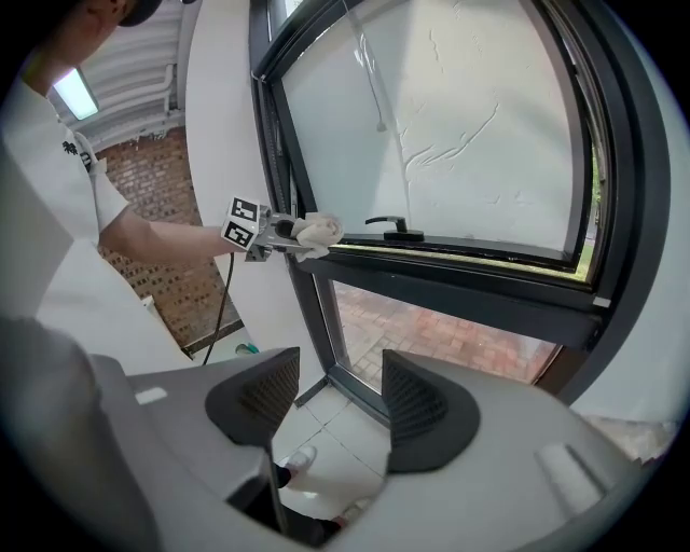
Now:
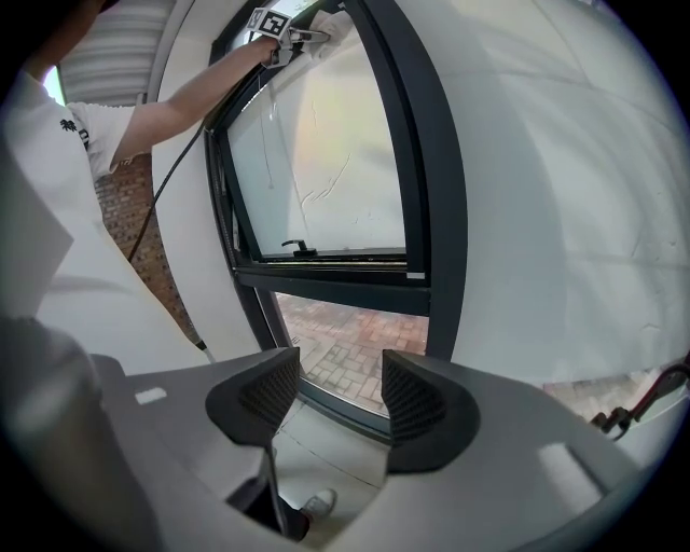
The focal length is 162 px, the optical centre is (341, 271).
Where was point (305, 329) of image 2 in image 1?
[351, 315]
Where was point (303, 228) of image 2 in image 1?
[403, 201]
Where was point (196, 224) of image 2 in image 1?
[243, 192]
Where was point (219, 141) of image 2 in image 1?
[272, 89]
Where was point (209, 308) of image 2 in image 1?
[257, 296]
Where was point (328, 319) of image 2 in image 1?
[376, 307]
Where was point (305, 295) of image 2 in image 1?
[414, 302]
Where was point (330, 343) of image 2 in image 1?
[379, 334]
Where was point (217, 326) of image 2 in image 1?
[265, 316]
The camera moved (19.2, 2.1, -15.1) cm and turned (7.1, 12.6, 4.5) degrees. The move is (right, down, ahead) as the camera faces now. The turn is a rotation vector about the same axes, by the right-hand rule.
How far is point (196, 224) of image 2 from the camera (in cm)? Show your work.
Match in image 1: (243, 192)
Lens distortion: too large to triangulate
Depth by eye ≈ 59.7 cm
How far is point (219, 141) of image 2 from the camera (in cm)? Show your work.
Match in image 1: (272, 89)
Lens distortion: too large to triangulate
Depth by eye ≈ 54.6 cm
